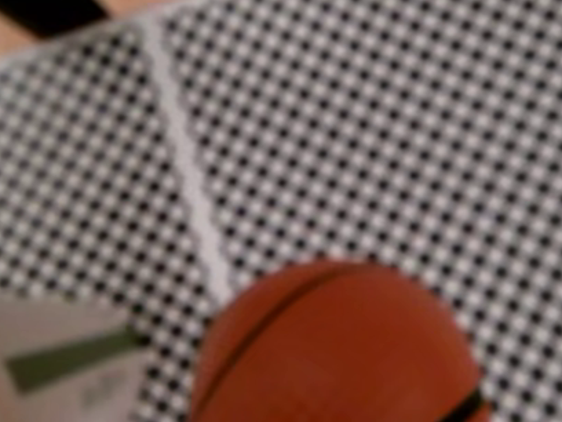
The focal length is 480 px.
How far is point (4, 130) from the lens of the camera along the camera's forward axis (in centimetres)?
21.3

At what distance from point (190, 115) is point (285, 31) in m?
0.05

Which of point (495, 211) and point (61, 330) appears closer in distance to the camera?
point (61, 330)

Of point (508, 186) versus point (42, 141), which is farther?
point (42, 141)

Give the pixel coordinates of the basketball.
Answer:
[339,392]

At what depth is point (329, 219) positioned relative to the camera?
18.9 centimetres

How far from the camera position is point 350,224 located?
18.8 centimetres

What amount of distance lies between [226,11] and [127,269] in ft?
0.38

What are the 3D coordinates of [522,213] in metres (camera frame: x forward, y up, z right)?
(0.177, -0.001, 0.093)

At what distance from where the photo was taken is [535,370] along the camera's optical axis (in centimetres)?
17.8

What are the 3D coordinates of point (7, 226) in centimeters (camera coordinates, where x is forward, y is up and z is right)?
(21.0, -0.6, -11.3)

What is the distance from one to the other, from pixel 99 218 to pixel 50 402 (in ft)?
0.29

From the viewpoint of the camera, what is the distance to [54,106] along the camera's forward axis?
0.689 feet

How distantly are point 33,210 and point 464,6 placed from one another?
0.20 m

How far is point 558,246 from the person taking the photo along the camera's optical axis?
0.574 feet

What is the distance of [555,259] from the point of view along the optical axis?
175mm

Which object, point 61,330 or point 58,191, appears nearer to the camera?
point 61,330

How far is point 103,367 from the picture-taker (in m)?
0.16
